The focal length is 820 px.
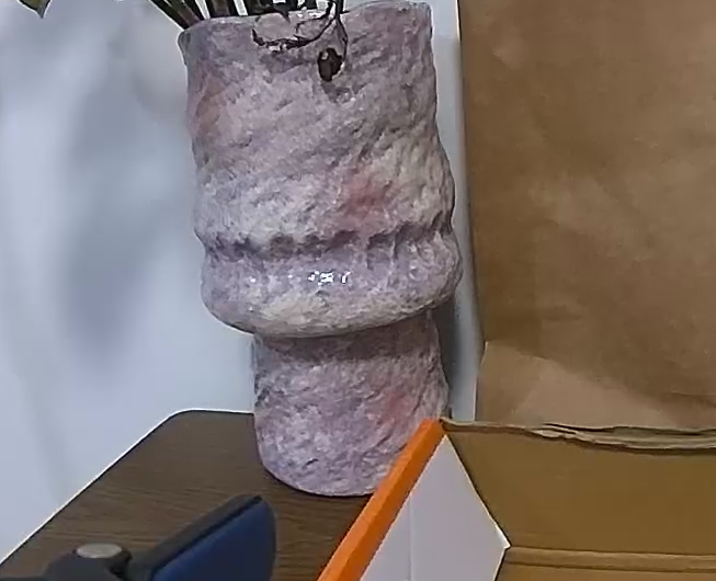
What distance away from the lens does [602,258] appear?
1.243 feet

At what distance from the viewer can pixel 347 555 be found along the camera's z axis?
244 mm

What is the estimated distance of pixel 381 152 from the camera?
1.191ft

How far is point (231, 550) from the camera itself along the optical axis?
0.418 feet

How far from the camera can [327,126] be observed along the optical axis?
351mm

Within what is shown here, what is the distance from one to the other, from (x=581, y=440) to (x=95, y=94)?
0.407m

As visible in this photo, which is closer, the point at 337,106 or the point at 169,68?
the point at 337,106

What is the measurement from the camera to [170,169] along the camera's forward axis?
0.534 m

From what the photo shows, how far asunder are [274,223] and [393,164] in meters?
0.059

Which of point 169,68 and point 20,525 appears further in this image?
point 20,525

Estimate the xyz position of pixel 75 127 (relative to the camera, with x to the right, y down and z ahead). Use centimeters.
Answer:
(-20.6, -11.4, 55.5)

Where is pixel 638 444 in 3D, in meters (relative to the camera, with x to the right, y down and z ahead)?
(0.109, 0.061, 0.305)

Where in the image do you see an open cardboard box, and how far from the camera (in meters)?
(654,500), 0.310 meters

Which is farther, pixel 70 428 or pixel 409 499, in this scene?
pixel 70 428

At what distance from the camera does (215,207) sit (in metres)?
0.380

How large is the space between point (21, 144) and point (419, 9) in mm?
357

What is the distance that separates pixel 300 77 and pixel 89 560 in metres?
0.276

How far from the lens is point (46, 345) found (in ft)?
2.059

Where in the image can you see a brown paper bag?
(670,182)
